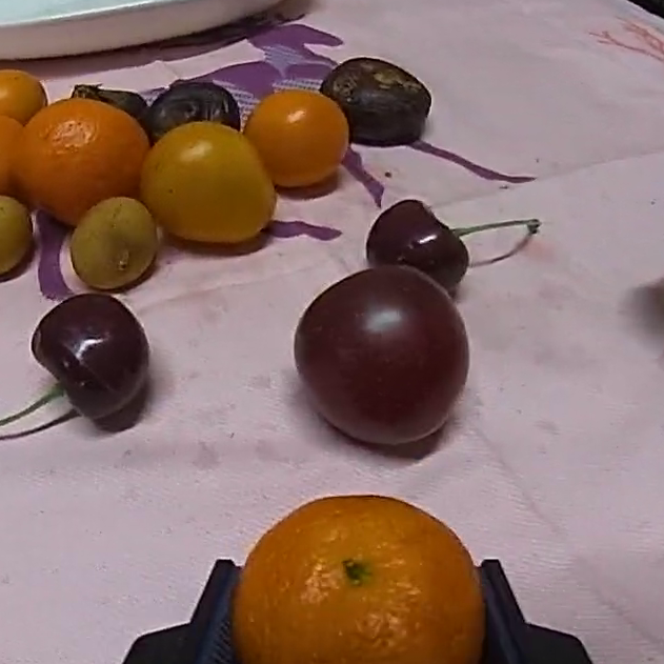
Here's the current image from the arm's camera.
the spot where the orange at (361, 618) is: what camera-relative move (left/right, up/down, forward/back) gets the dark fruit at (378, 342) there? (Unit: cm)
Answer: left: 0.4, then down: 4.5, then back: 3.8
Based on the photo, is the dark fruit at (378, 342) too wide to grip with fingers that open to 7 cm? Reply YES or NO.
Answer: NO
